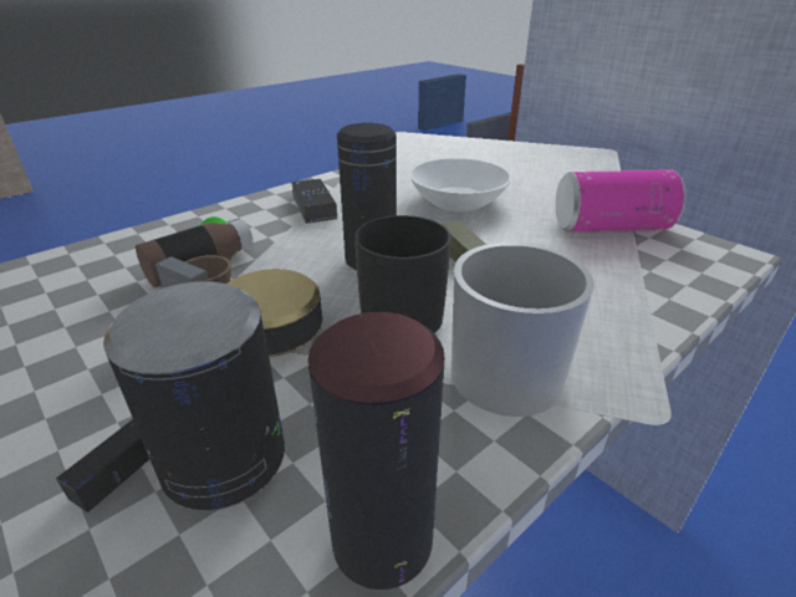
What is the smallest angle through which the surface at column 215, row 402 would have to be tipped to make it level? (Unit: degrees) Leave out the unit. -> 90
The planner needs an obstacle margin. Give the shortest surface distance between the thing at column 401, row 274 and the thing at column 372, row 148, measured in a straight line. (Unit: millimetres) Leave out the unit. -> 11
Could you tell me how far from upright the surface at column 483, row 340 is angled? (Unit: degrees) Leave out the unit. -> 2
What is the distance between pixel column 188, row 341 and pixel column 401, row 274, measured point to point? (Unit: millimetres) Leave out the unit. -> 173
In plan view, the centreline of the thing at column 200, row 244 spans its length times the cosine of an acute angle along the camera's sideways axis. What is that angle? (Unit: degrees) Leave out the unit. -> 42
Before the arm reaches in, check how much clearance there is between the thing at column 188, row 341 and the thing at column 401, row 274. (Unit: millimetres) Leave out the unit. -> 113
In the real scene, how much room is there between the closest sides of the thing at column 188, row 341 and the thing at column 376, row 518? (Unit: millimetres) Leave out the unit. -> 48
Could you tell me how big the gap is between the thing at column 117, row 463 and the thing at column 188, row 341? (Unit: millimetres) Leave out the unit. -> 4
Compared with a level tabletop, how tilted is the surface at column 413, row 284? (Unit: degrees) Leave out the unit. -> 89
